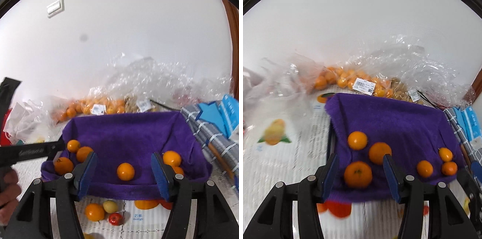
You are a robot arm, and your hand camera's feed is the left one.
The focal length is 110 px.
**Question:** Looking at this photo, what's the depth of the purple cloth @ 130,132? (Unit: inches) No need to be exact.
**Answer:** Around 12 inches.

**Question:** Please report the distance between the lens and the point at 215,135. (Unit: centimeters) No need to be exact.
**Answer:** 17 centimeters, roughly.

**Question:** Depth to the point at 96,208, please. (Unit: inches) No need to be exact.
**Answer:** Estimated at 5 inches.

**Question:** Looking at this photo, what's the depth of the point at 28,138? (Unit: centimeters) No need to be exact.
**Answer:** It's about 36 centimeters away.

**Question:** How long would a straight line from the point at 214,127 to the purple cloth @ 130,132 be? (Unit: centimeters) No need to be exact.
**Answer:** Estimated: 22 centimeters.

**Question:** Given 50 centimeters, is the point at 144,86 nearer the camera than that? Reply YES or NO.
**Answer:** YES.

